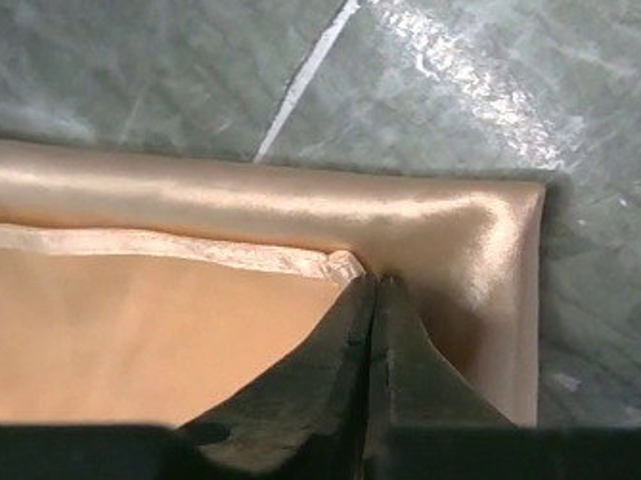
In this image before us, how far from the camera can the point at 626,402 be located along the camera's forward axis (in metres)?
0.131

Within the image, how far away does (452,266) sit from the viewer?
13.7 centimetres

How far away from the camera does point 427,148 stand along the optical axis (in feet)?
0.464

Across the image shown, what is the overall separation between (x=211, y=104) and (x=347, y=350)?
3.39 inches

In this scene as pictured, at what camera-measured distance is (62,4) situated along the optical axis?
19.5cm

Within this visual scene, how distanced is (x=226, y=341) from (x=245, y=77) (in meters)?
0.063

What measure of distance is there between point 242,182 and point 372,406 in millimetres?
88

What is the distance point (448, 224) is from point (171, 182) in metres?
0.072

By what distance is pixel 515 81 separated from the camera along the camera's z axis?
0.417 ft

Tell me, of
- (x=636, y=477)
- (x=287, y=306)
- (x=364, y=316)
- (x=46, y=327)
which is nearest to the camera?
(x=636, y=477)

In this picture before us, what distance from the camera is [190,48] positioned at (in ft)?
0.564

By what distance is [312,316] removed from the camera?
165mm

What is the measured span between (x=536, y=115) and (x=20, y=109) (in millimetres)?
152

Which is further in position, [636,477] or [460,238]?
[460,238]

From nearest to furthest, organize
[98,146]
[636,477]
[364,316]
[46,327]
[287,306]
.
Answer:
[636,477] → [364,316] → [287,306] → [98,146] → [46,327]

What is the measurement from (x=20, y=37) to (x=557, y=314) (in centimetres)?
16.0

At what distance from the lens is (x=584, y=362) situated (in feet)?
0.439

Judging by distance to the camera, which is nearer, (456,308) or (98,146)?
(456,308)

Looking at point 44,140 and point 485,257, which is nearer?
point 485,257

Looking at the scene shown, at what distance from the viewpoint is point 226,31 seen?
164 millimetres

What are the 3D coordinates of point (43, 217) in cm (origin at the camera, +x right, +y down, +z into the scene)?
(-7.3, -0.6, 20.7)

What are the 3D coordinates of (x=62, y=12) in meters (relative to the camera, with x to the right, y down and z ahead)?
(-0.065, -0.058, 0.195)

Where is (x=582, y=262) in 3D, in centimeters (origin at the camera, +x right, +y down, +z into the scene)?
(4.6, 0.4, 12.9)
